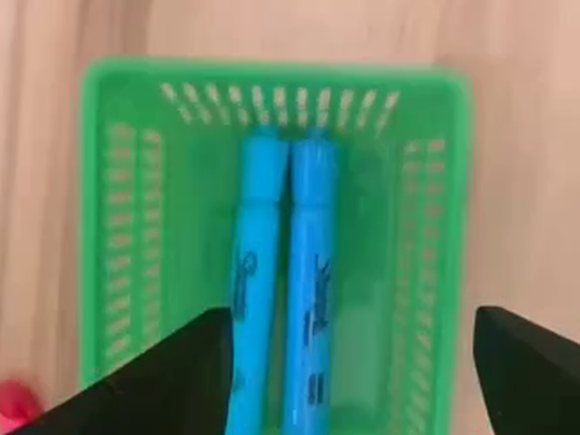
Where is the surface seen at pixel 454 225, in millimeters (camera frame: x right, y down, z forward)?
(48, 2, 168)

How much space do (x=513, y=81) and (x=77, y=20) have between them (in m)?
0.170

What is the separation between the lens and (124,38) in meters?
0.227

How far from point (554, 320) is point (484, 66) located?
104mm

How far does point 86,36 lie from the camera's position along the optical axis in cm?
22.8

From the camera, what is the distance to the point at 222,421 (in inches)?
3.73

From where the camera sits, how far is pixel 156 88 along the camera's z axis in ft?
0.600

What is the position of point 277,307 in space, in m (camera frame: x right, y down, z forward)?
(-0.005, 0.035, 0.224)

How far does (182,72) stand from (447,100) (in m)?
0.078

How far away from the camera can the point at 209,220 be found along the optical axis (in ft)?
0.749

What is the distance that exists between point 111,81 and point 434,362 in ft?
0.424

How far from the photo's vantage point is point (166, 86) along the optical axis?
0.597 feet

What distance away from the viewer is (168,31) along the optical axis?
0.743 ft

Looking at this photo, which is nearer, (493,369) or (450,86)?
(493,369)

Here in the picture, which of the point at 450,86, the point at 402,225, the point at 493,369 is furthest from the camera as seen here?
the point at 402,225

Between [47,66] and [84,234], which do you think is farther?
[47,66]

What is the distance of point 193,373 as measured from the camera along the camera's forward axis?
0.256 feet
